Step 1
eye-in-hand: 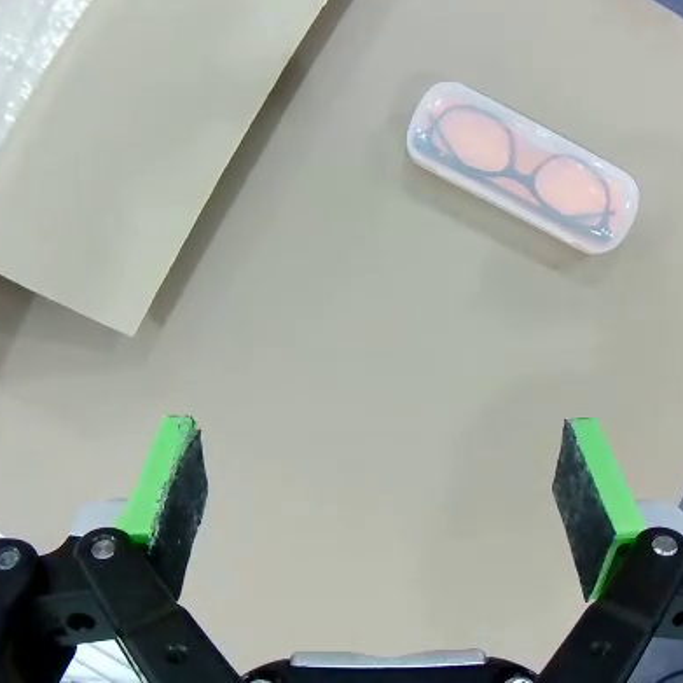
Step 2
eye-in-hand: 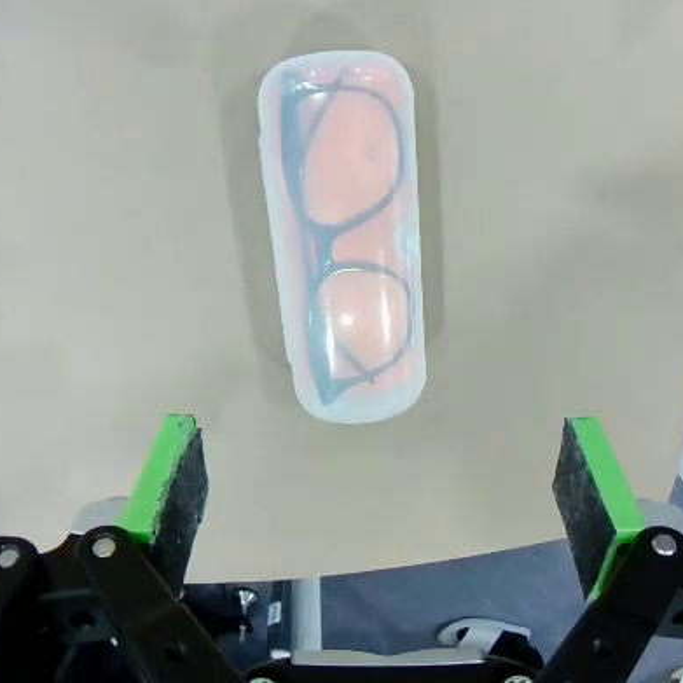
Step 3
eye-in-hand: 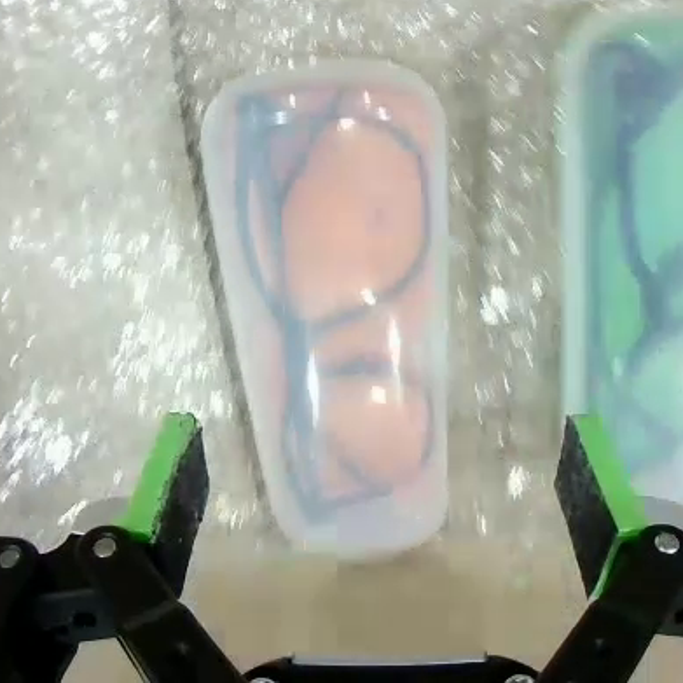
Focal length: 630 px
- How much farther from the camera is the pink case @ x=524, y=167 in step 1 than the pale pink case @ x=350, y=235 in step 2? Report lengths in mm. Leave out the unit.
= 147
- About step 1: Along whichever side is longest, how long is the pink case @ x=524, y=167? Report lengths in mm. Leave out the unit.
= 167
